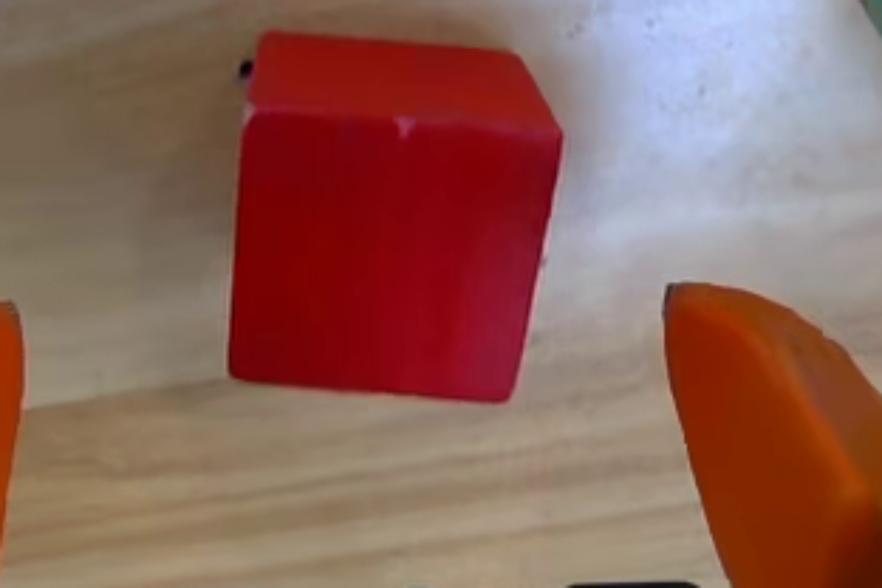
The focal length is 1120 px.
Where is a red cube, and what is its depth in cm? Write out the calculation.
Position in the image: (397, 190)
Opposite edges: (238, 204), (543, 230)
Apparent span = √((543 - 238)² + (230 - 204)²) = 306 px
Physical span ≈ 3.9 cm
Distance from the camera = focal length × physical span / apparent span = 1120 × 3.9 / 306 = 14.3 cm
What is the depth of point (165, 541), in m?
0.217
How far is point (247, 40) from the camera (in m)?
0.174
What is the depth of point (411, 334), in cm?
14.8
